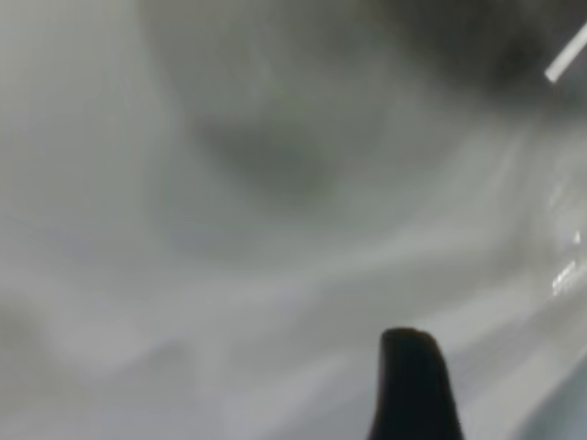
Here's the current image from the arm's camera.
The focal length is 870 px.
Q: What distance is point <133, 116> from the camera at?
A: 0.168 metres
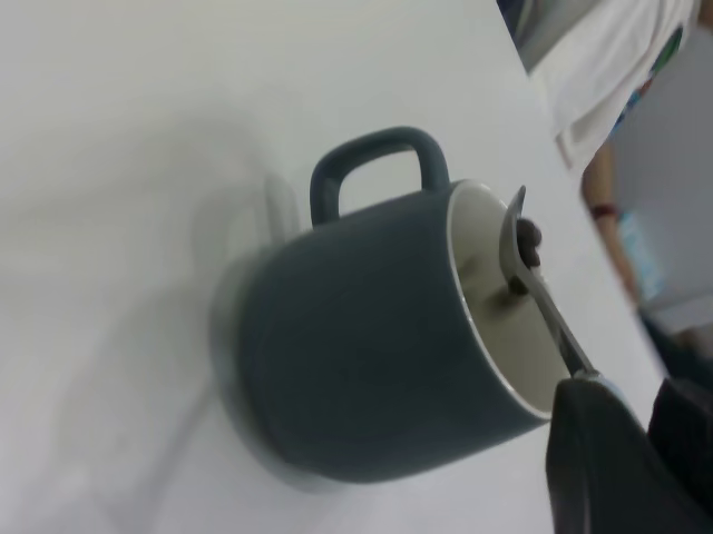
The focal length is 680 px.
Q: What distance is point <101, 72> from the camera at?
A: 0.234 metres
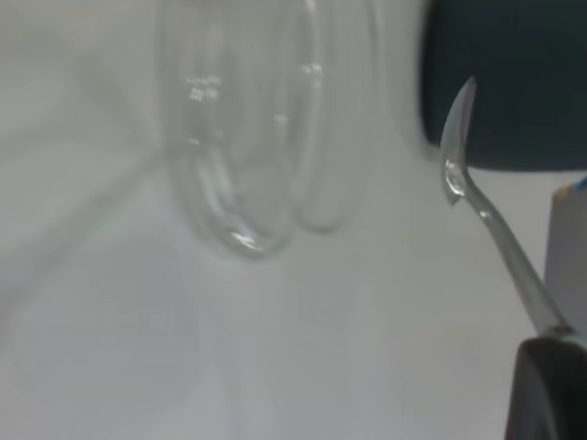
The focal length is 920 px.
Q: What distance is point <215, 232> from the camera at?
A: 0.236 metres
